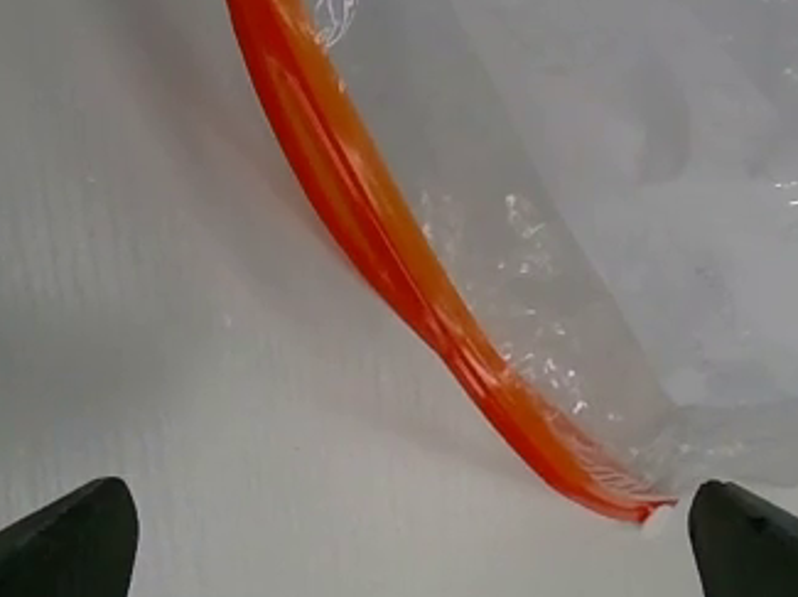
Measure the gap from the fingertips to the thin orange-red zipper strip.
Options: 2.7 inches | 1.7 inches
2.7 inches

